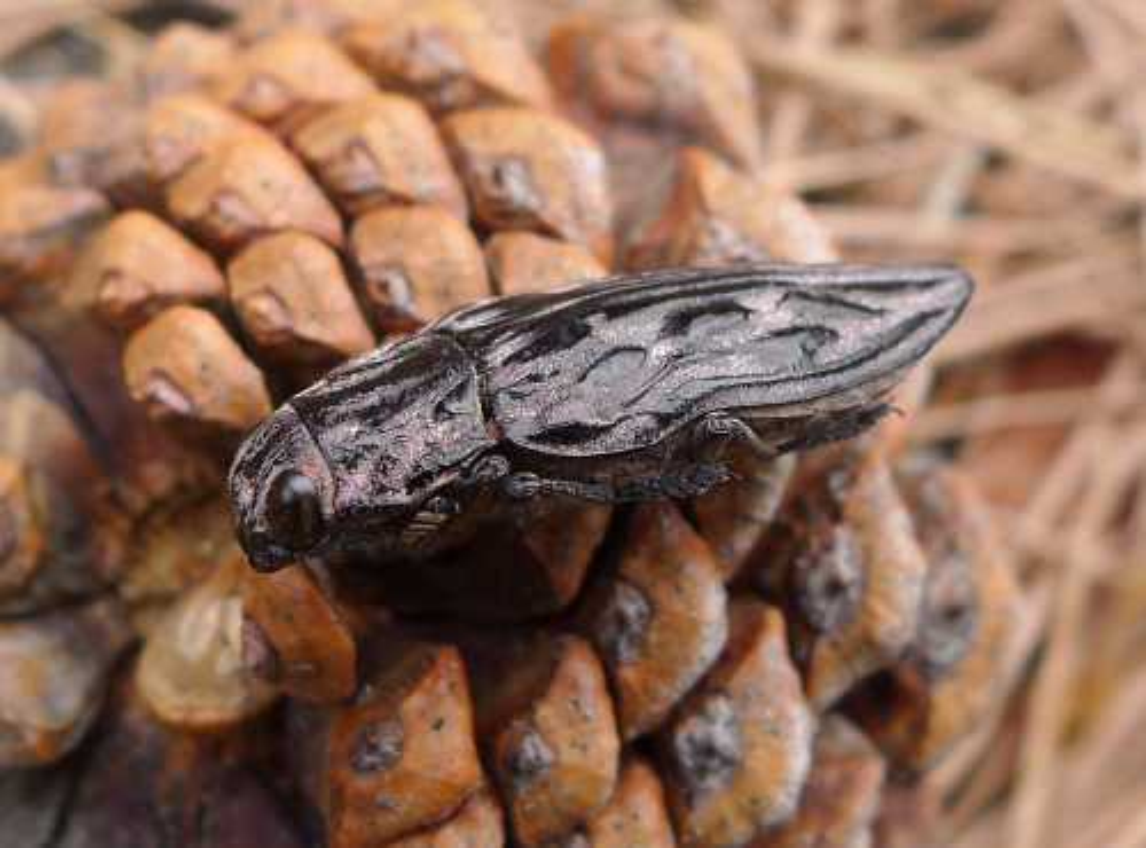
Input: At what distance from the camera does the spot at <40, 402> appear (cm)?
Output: 8.8 centimeters
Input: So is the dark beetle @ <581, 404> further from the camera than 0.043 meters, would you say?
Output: Yes
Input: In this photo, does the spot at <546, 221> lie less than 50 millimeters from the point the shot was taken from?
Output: No
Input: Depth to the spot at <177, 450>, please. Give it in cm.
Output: 8.7 centimeters
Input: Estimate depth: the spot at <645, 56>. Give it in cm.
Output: 9.8 centimeters
